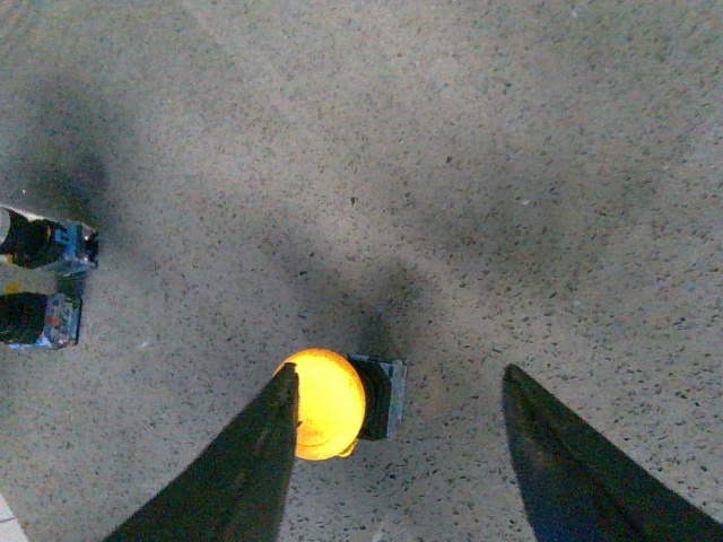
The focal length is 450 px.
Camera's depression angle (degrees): 67
